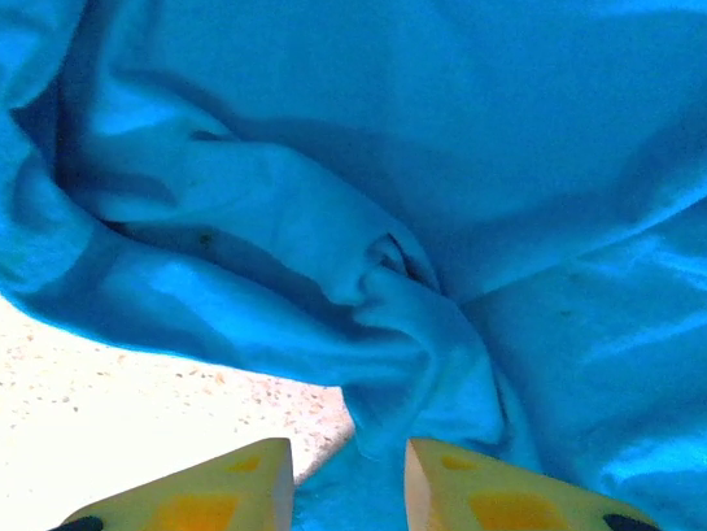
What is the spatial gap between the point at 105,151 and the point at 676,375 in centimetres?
23.1

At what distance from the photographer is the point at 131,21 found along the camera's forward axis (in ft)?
0.617

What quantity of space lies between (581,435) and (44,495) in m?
0.220

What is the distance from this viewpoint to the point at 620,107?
0.185 metres

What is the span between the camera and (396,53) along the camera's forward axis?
186mm

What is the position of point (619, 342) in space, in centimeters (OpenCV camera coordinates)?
(9.9, 2.9, 19.1)

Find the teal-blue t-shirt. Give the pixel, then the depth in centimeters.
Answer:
(444, 113), 18.8 centimeters

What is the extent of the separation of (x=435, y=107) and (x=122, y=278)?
13.4 cm

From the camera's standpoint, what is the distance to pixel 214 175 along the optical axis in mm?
191

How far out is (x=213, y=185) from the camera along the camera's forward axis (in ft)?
0.629

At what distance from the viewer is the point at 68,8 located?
0.616 ft

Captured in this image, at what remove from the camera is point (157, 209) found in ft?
0.632

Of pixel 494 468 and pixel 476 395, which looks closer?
pixel 494 468

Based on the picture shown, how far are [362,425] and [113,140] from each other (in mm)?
144

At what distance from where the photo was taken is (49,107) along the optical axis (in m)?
0.183

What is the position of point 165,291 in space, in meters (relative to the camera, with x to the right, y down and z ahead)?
(-0.073, 0.010, 0.194)
